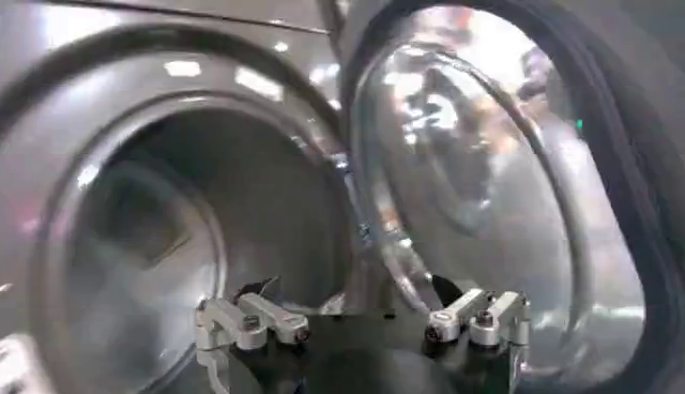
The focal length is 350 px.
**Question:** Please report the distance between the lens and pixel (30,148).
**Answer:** 30 cm

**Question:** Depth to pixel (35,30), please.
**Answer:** 30 cm

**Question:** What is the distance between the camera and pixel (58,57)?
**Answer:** 31 cm

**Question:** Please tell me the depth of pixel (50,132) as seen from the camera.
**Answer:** 32 cm

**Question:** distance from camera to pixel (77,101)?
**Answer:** 34 cm

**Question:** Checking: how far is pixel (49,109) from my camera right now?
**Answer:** 32 cm

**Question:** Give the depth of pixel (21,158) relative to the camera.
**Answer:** 30 cm

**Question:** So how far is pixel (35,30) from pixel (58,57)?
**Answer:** 2 cm

